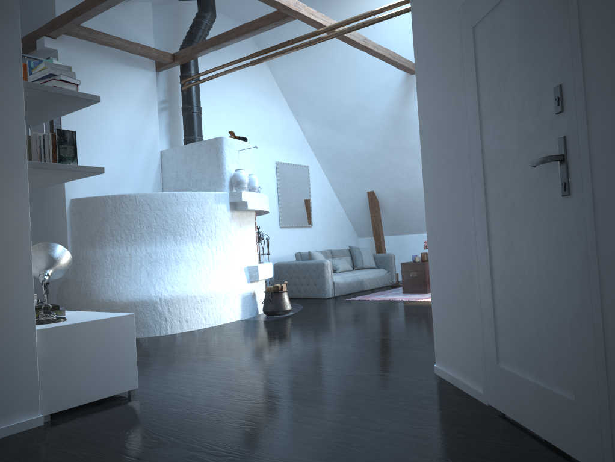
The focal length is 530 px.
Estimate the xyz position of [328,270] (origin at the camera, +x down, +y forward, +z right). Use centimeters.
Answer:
(62, 852, 33)

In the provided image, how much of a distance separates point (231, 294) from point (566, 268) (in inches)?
195

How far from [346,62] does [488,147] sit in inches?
270

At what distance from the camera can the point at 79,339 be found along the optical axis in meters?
3.07

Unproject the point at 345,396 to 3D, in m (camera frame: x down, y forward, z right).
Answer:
(0.94, 3.01, 0.22)

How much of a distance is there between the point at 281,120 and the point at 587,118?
27.6 feet

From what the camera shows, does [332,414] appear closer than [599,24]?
No

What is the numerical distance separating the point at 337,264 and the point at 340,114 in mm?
2734

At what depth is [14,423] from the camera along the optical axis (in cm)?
274

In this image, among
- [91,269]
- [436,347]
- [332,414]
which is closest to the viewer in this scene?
[332,414]

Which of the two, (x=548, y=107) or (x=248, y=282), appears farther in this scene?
(x=248, y=282)

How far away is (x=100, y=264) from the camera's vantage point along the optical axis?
19.9 ft

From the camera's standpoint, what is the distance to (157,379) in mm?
3717

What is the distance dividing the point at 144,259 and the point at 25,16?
3.56 m

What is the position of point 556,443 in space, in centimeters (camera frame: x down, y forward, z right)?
(83, 209, 98)

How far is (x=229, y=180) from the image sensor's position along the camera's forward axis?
6.77 m

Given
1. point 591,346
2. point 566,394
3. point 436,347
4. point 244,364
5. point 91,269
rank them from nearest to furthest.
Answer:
1. point 591,346
2. point 566,394
3. point 436,347
4. point 244,364
5. point 91,269

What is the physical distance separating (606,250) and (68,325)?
2708 mm

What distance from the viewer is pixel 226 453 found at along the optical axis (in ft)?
7.48

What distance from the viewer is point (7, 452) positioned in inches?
97.1

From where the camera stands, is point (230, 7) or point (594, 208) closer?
point (594, 208)

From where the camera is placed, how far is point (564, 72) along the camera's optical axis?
1902 mm

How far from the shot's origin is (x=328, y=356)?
4103 mm
